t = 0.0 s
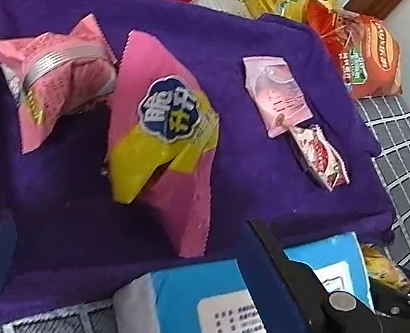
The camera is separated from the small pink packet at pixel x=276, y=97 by 34 cm.
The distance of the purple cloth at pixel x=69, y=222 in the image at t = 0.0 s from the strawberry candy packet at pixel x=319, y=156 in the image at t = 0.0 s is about 22 cm.
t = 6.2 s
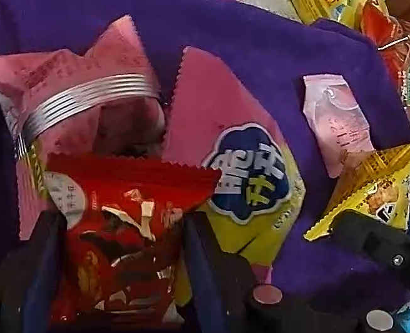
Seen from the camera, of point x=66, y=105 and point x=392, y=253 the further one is point x=392, y=253.
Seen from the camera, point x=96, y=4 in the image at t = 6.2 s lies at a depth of 18 cm.
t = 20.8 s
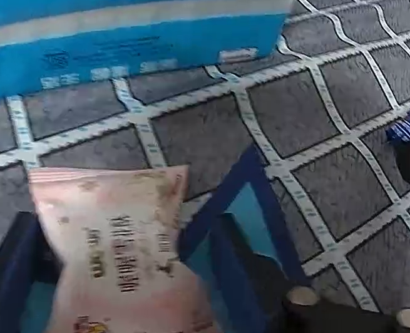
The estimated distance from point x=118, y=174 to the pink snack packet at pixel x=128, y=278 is 4 cm.
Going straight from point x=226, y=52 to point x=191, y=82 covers 2 cm.
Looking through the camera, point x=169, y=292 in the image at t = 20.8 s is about 11 cm away.
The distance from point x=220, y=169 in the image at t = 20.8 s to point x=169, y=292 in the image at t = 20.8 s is 5 cm.
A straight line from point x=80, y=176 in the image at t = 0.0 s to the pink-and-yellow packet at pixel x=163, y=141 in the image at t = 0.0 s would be 6 cm long.
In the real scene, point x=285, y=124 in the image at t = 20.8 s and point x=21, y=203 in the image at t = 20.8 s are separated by 11 cm, point to point.
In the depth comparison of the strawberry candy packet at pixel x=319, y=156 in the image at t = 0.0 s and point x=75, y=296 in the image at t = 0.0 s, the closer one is point x=75, y=296 in the image at t = 0.0 s.
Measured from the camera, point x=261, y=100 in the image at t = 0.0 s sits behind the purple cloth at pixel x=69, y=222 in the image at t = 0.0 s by 13 cm.
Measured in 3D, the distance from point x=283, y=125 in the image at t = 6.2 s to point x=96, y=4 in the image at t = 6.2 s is 15 cm.
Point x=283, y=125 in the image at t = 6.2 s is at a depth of 26 cm.
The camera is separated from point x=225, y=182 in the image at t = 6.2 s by 14 cm.
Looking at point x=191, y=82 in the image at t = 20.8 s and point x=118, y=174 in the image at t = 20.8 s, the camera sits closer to point x=118, y=174 in the image at t = 20.8 s.
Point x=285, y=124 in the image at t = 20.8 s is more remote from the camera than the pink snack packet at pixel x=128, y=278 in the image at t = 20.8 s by 5 cm.
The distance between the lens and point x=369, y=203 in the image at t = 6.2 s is 18 cm.
